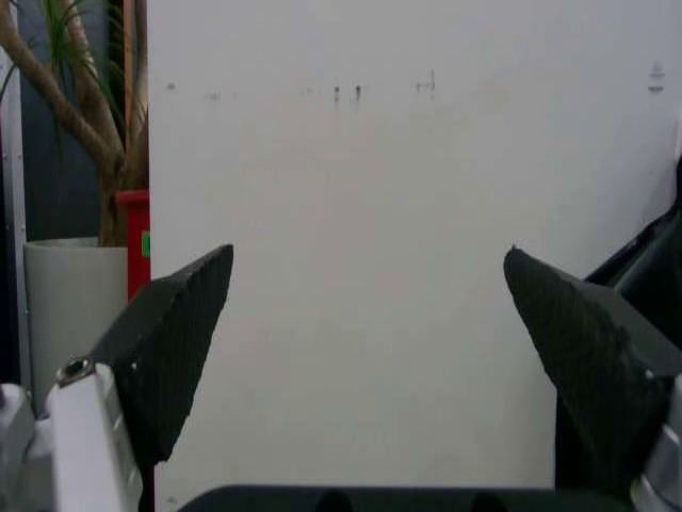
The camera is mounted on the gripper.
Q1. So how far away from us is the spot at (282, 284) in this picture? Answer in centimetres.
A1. About 51.8 centimetres

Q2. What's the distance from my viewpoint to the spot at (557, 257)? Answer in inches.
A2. About 18.0 inches

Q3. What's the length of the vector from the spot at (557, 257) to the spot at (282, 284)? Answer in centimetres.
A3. About 38.0 centimetres

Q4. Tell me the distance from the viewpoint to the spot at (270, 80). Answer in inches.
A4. About 20.0 inches

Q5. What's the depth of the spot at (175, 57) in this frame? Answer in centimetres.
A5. About 52.8 centimetres

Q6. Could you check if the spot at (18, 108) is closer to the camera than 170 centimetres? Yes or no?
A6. Yes

